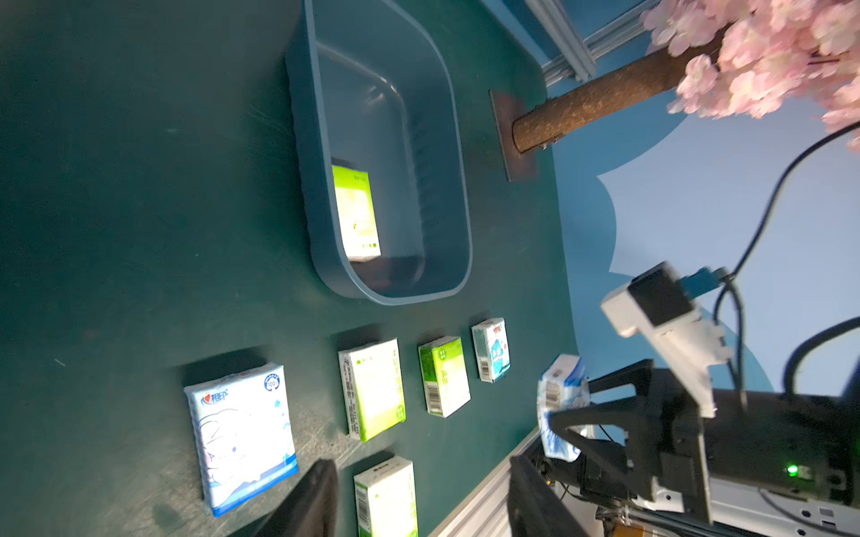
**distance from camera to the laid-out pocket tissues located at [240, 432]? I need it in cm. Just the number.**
18.5

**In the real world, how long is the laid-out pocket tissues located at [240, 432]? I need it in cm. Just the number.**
7.3

